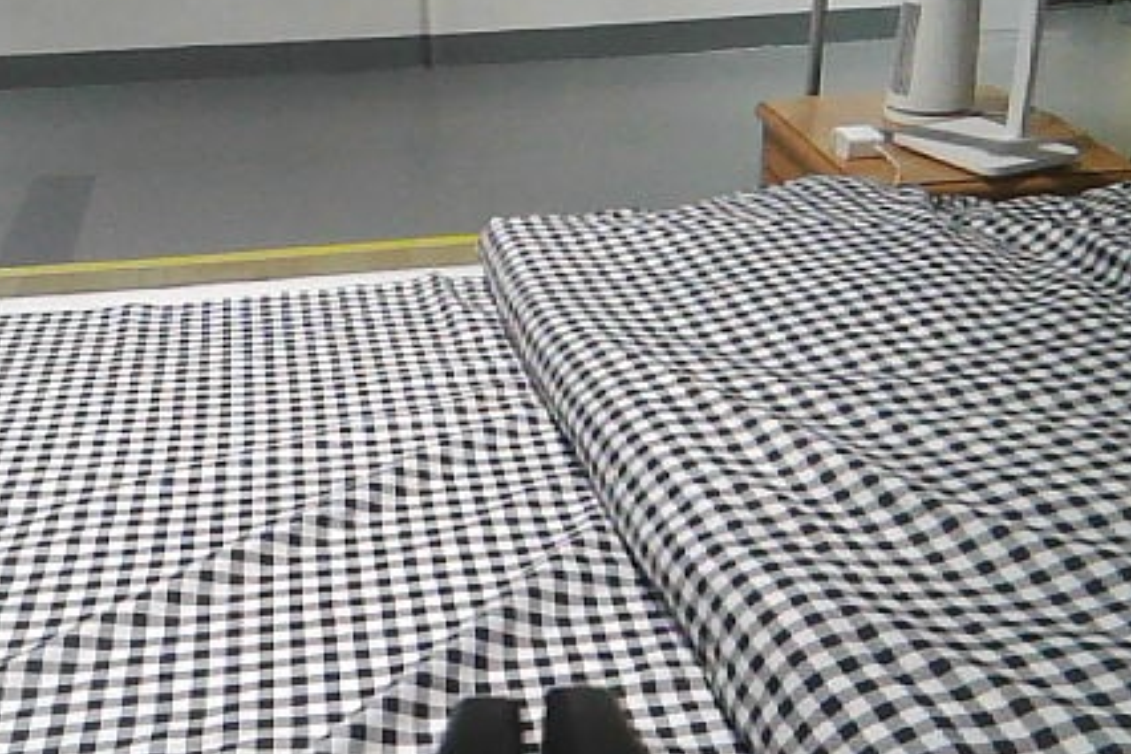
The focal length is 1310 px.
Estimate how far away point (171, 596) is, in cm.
92.2
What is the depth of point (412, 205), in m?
3.42
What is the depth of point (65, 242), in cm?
319.7
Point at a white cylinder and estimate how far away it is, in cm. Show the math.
Pixel: (938, 43)
Edge pixels: (896, 46), (978, 52)
Size in pixels = √((978 − 896)² + (52 − 46)²) = 82 px
Physical size ≈ 11.7 cm
Distance = focal length × physical size / size in pixels = 1310 × 11.7 / 82 = 186.9 cm
